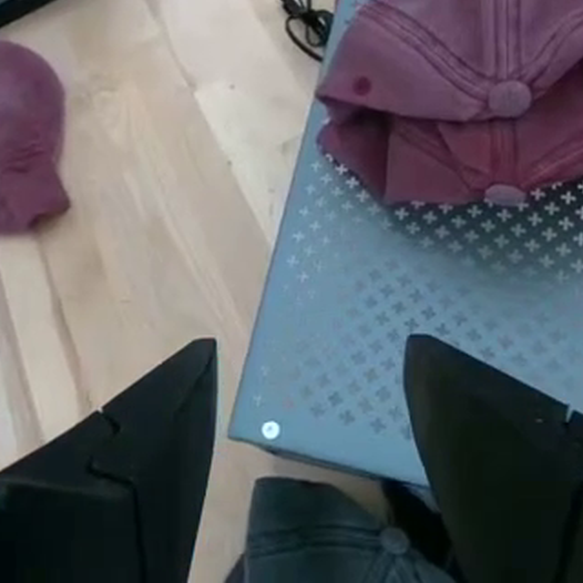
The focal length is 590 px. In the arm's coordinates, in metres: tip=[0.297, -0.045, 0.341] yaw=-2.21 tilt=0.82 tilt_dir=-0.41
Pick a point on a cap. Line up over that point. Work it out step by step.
Cap: pixel (316, 538)
Spot straight below the gripper: (374, 470)
Offset right in the image ≈ -0.043 m
Offset up in the image ≈ -0.032 m
Image right, in the arm's axes = (cos(yaw), sin(yaw)) = (cos(-2.21), sin(-2.21)) = (-0.597, -0.803)
Image up, in the arm's axes = (-sin(yaw), cos(yaw)) = (0.803, -0.597)
Move = offset right · image right + offset up · image up = -0.043 · (-0.597, -0.803) + (-0.032) · (0.803, -0.597) = (0.000, 0.054) m
New position = tip + move = (0.297, -0.045) + (0.000, 0.054) = (0.297, 0.009) m
Length of the move = √(0.000² + 0.054²) = 0.054 m
Lined up already (within 0.02 m)? 0.054 ≥ 0.02, so no
